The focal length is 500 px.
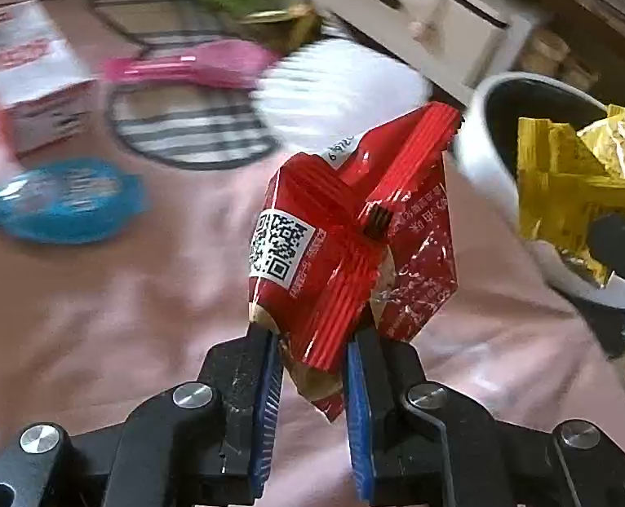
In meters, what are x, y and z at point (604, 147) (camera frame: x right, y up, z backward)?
(0.114, 0.037, -0.169)

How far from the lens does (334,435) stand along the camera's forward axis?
18.3 centimetres

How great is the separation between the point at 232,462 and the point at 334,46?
0.733 feet

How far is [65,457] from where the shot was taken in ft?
0.22

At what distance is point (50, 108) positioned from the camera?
0.20 meters

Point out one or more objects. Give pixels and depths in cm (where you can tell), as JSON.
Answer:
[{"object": "pink brush", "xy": [200, 67], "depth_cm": 26.0}, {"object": "red snack wrapper", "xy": [355, 234], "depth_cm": 10.7}, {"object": "red-and-white carton", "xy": [28, 71], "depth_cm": 19.9}, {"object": "white foam net", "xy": [339, 95]}, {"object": "yellow wrapper", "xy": [575, 185], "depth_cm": 16.0}, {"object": "bin", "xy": [494, 136]}]

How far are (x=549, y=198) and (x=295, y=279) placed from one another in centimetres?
10.9

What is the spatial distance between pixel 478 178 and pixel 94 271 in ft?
0.68

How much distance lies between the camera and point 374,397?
0.272 ft

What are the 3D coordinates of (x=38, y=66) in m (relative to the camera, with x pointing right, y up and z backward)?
(-0.131, 0.085, -0.202)

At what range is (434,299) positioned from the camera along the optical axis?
0.415 ft

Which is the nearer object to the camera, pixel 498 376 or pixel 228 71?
pixel 498 376

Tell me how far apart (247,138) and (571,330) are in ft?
0.66

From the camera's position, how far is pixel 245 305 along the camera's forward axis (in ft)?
0.67

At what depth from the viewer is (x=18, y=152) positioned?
204mm

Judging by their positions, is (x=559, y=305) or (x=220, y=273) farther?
(x=559, y=305)

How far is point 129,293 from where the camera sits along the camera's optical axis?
0.622 ft

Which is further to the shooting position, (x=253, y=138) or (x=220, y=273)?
(x=253, y=138)
